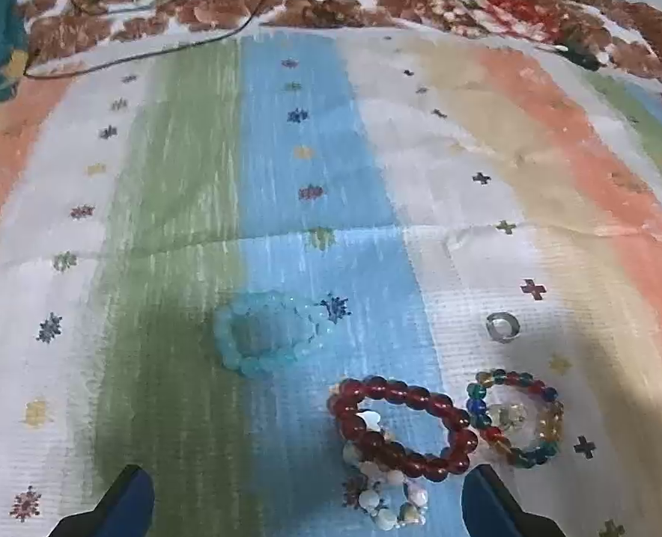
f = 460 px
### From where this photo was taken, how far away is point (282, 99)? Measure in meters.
Estimated at 0.455 m.

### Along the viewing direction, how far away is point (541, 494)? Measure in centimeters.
About 21.5 cm from the camera.

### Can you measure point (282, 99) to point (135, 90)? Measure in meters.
I get 0.172 m.

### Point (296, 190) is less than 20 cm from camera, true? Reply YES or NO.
NO.

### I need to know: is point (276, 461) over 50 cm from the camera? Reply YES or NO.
NO.

